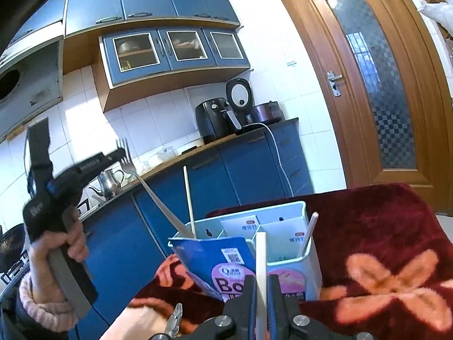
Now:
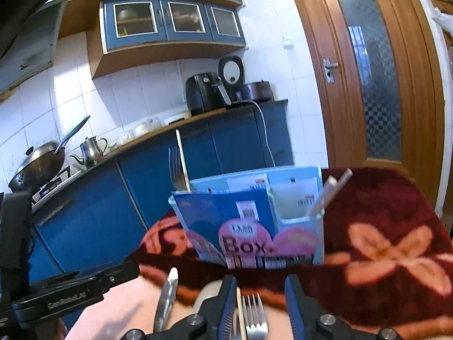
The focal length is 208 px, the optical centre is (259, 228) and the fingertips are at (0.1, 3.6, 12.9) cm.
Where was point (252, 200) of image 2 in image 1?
[234, 247]
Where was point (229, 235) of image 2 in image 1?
[221, 277]
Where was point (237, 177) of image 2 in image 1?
[229, 219]
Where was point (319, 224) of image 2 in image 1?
[305, 263]
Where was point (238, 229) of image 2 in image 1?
[227, 272]
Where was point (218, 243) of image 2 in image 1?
[213, 283]
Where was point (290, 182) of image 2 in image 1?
[279, 221]
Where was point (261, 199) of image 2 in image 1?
[243, 245]
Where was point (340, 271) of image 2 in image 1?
[331, 308]
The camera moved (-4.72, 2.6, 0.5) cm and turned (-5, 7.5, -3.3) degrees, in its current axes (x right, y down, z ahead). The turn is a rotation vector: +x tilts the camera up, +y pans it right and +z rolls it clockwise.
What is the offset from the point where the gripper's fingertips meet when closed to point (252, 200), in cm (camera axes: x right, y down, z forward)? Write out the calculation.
Same point in image 1: (234, 247)
Lens distortion: small
Corrected for the turn = (234, 247) rotated by (5, -7.5, 3.3) degrees = (205, 227)
Disparity in x = 205 - 252 = -47 px
Pixels from centre = 205 - 259 = -54 px
Depth = (focal length * move right - pixels from centre * move ahead) / disparity = (208 * (-4.72) - (-54) * 0.5) / (-47) = (-981.76 - (-27)) / (-47) = -954.76 / (-47) = 20.3 cm
Right of the camera = (x - centre x) * depth / focal length = (252 - 259) * 20.3 / 208 = -0.7 cm
Down from the camera = (y - centre y) * depth / focal length = (200 - 228) * 20.3 / 208 = -2.7 cm
From the fingertips = (right, down, depth) - fingertips = (-0.7, -2.7, 20.3) - (0.1, 3.6, 12.9) = (-0.8, -6.3, 7.4) cm
Between the fingers? no
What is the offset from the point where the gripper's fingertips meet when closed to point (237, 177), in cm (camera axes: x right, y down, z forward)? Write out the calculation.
Same point in image 1: (229, 219)
Lens distortion: small
Corrected for the turn = (229, 219) rotated by (5, -7.5, 3.3) degrees = (201, 198)
Disparity in x = 201 - 237 = -36 px
Pixels from centre = 201 - 259 = -58 px
Depth = (focal length * move right - pixels from centre * move ahead) / disparity = (208 * (-4.72) - (-58) * 0.5) / (-36) = (-981.76 - (-29)) / (-36) = -952.76 / (-36) = 26.5 cm
Right of the camera = (x - centre x) * depth / focal length = (237 - 259) * 26.5 / 208 = -2.8 cm
Down from the camera = (y - centre y) * depth / focal length = (177 - 228) * 26.5 / 208 = -6.5 cm
From the fingertips = (right, down, depth) - fingertips = (-2.8, -6.5, 26.5) - (0.1, 3.6, 12.9) = (-2.9, -10.1, 13.6) cm
Between the fingers? no
